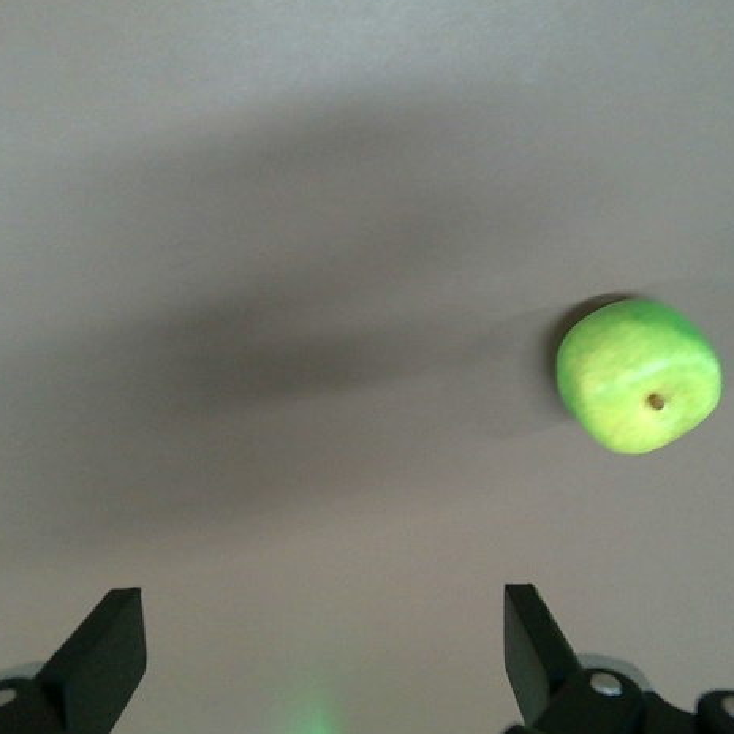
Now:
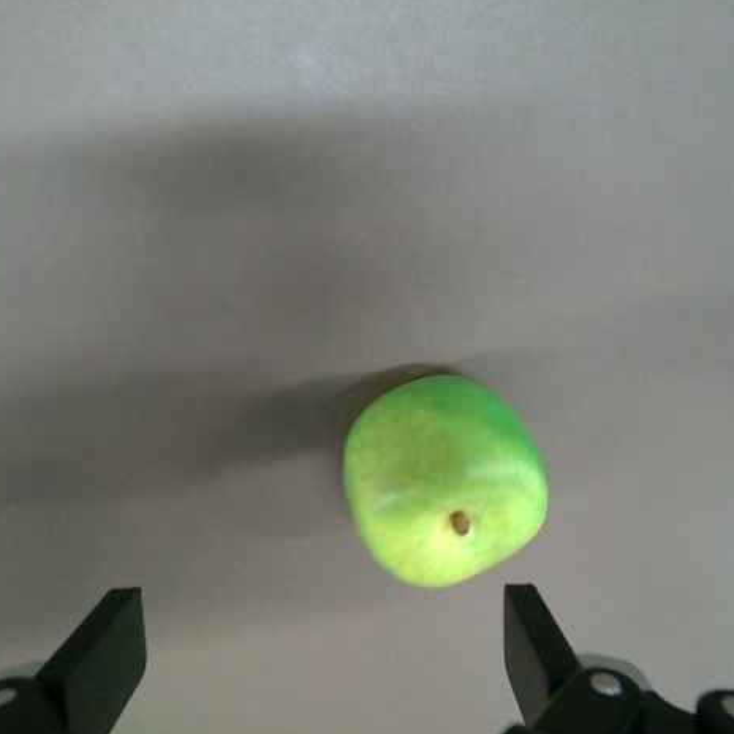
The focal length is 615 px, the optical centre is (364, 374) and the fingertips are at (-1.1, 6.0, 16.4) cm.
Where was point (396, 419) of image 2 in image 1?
[604, 330]
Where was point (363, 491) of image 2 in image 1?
[584, 381]
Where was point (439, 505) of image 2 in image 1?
[643, 387]
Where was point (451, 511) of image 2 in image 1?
[650, 393]
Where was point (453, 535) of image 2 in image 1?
[651, 410]
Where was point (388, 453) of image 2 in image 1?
[602, 353]
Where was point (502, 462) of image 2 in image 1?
[688, 354]
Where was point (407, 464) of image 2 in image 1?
[618, 359]
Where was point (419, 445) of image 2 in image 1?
[627, 345]
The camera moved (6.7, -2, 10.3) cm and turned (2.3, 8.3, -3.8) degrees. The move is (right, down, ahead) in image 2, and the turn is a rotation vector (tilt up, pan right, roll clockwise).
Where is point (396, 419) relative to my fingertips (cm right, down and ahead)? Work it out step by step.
Match in image 1: (604, 330)
Lens distortion: small
Corrected for the turn = (604, 330) rotated by (-2.3, -8.3, 3.8) degrees = (507, 369)
Parallax in x = 507 − 396 = 111 px
Pixels from centre = 507 − 364 = 143 px
Depth = (focal length × move right − pixels from centre × move ahead) / parallax = (615 × 6.7 − 143 × 10.3) / 111 = (4120.5 − 1472.9) / 111 = 2647.6 / 111 = 23.9 cm
Right of the camera = (x − centre x) × depth / focal length = (396 − 364) × 23.9 / 615 = 1.2 cm
Down from the camera = (y − centre y) × depth / focal length = (419 − 374) × 23.9 / 615 = 1.7 cm
From the fingertips = (right, down, depth) − fingertips = (1.2, 1.7, 23.9) − (-1.1, 6.0, 16.4) = (2.3, -4.3, 7.5) cm
Would the fingertips close on that exact spot? no
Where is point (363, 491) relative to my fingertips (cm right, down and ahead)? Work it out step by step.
Match in image 1: (584, 381)
Lens distortion: small
Corrected for the turn = (584, 381) rotated by (-2.3, -8.3, 3.8) degrees = (486, 416)
Parallax in x = 486 − 363 = 123 px
Pixels from centre = 486 − 364 = 122 px
Depth = (focal length × move right − pixels from centre × move ahead) / parallax = (615 × 6.7 − 122 × 10.3) / 123 = (4120.5 − 1256.6) / 123 = 2863.9 / 123 = 23.3 cm
Right of the camera = (x − centre x) × depth / focal length = (363 − 364) × 23.3 / 615 = 0.0 cm
Down from the camera = (y − centre y) × depth / focal length = (491 − 374) × 23.3 / 615 = 4.4 cm
From the fingertips = (right, down, depth) − fingertips = (0.0, 4.4, 23.3) − (-1.1, 6.0, 16.4) = (1.1, -1.6, 6.9) cm
Would the fingertips close on that exact spot? no
